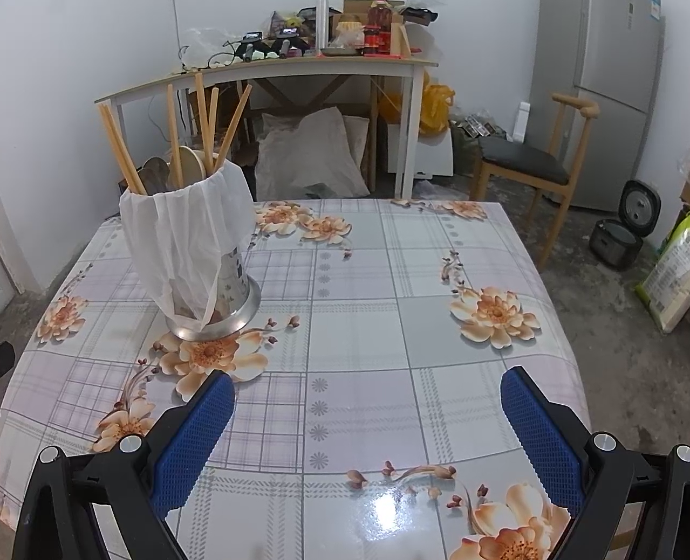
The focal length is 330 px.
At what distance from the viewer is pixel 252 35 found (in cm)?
115.6

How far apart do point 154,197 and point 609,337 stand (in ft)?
4.248

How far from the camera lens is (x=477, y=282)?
0.395 meters

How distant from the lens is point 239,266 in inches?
13.10

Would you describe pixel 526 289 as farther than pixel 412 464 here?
Yes

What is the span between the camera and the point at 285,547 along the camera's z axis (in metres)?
0.173

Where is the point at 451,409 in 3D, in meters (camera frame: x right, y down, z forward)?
(0.092, 0.114, 0.263)

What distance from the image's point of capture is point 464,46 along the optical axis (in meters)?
1.620

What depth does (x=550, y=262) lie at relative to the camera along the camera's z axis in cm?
122.7

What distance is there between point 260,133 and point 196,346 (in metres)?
1.248

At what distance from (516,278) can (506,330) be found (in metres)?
0.110

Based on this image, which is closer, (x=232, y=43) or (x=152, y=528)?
(x=152, y=528)

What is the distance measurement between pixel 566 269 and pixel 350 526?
4.575 feet

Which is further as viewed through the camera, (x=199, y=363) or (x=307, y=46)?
(x=307, y=46)

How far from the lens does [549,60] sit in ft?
4.556

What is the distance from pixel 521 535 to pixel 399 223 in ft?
1.453

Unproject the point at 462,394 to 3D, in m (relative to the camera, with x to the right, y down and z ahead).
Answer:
(0.105, 0.104, 0.275)

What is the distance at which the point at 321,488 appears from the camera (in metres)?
0.212

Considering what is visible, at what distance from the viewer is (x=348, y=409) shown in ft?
0.880

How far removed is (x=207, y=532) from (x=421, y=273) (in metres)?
0.364

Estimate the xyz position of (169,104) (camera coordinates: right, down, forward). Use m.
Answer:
(-0.172, -0.168, 0.254)

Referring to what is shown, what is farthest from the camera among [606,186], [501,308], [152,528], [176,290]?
[606,186]

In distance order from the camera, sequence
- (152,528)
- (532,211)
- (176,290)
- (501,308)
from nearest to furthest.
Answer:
(152,528)
(176,290)
(501,308)
(532,211)
